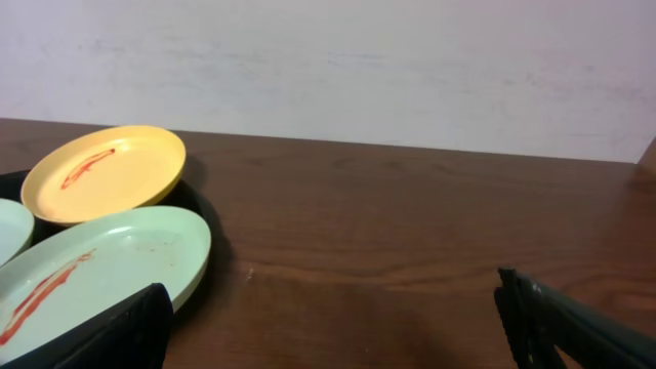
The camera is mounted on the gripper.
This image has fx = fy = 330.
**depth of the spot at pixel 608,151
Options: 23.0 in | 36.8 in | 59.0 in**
23.0 in

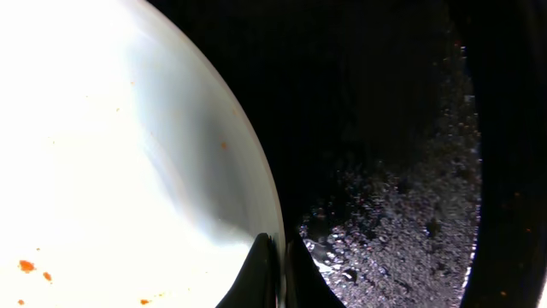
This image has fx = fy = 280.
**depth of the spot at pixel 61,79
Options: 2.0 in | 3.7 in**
3.7 in

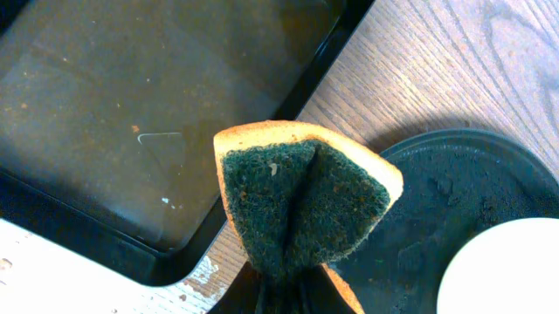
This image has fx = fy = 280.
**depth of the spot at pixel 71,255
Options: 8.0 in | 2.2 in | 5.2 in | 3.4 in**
8.0 in

